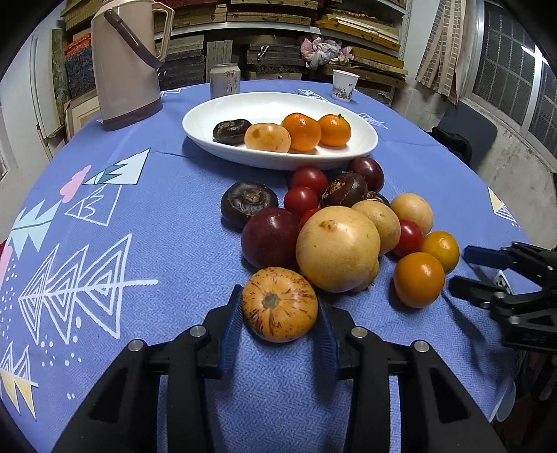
Operator: Check the photo: how much farther is the spot at pixel (134, 291) than the spot at pixel (250, 380)?
A) 0.025 m
B) 0.051 m
C) 0.217 m
D) 0.105 m
Robot: A)
Operator: Check the photo: how much farther is the spot at pixel (263, 160) than the spot at pixel (232, 299)?
A) 0.075 m
B) 0.043 m
C) 0.025 m
Robot: A)
Operator: Check the photo: how much farther is the spot at pixel (331, 74) than the spot at pixel (336, 368)?
A) 0.476 m
B) 1.021 m
Robot: B)
Operator: Need depth of the spot at pixel (264, 77) from the camera.
A) 2.069 m
B) 7.112 m
C) 1.116 m
D) 3.836 m
Robot: C)
Operator: Work out how far the spot at pixel (264, 77) is from the spot at pixel (134, 291).
A) 4.487 m
B) 3.095 m
C) 1.473 m
D) 2.135 m
Robot: C)
Operator: How far is the spot at pixel (331, 74) located from the spot at pixel (263, 160)?
A) 1.403 m
B) 2.173 m
Robot: A)
